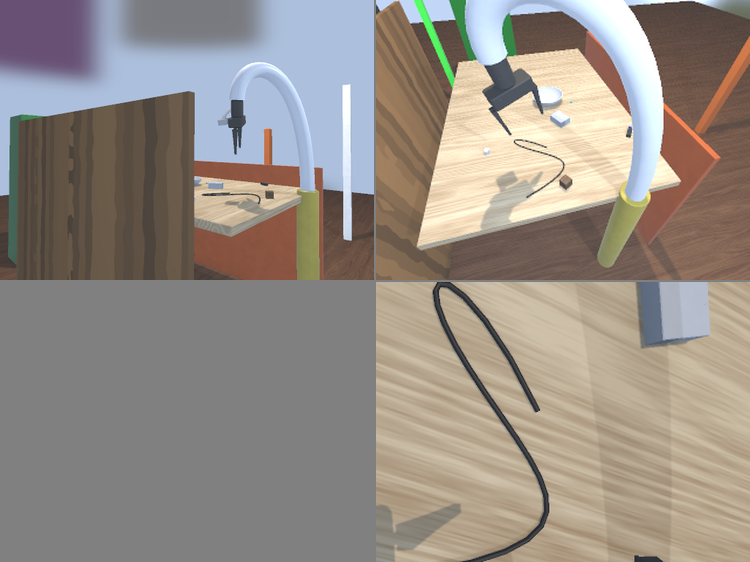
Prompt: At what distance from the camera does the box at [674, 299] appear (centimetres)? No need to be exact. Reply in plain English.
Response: Looking through the camera, the box at [674, 299] is about 33cm away.

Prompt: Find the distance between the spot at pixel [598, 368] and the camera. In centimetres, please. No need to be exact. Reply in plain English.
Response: The range from the camera to the spot at pixel [598, 368] is 34cm.

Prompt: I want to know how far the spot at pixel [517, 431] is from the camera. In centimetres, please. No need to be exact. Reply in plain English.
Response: From the viewpoint of this photo, the spot at pixel [517, 431] is 31cm away.

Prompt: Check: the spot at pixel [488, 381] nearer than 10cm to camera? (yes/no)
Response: No

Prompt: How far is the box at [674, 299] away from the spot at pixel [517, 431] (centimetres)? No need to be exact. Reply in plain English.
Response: From the box at [674, 299] to the spot at pixel [517, 431] it is 18cm.

